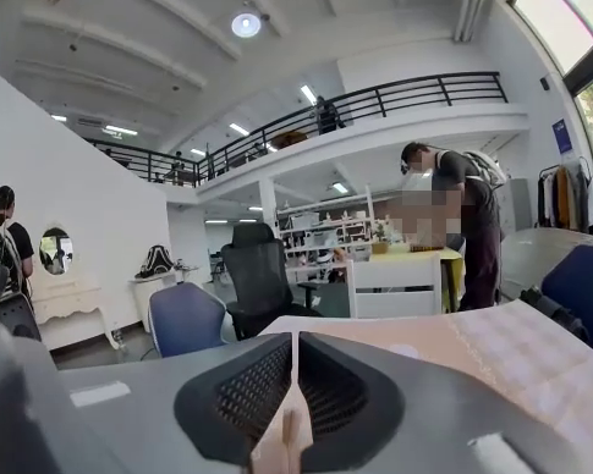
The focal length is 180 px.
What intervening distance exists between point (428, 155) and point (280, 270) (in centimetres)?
153.6

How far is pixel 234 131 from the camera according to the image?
21.693ft

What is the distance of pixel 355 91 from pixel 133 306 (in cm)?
546.9

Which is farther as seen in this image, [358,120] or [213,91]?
[213,91]

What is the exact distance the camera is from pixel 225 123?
6.06 m

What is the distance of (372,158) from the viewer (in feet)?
12.54

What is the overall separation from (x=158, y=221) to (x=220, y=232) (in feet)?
16.74

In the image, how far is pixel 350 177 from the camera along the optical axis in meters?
5.01

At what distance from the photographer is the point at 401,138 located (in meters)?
2.66

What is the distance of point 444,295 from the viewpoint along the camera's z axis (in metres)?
1.16

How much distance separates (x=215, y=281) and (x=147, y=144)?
621.6 cm

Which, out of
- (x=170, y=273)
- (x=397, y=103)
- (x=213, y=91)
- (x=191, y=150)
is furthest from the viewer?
(x=191, y=150)

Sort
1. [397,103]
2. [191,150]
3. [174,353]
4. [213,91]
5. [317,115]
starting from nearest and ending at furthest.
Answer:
[174,353] → [397,103] → [317,115] → [213,91] → [191,150]

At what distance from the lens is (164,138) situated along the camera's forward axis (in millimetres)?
5682

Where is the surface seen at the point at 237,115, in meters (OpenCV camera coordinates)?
(-2.074, -4.317, 5.743)

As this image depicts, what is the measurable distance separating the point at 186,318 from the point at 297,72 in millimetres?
5172

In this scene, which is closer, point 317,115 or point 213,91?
point 317,115

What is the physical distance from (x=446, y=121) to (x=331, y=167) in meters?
2.61

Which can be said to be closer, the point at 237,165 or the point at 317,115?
the point at 317,115

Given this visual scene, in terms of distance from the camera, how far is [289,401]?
226 mm

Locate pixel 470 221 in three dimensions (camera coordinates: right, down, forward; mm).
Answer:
(1219, -118, 1010)

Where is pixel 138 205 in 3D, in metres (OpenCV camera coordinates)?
(-2.376, -0.487, 2.282)

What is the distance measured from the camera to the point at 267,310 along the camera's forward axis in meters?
1.34
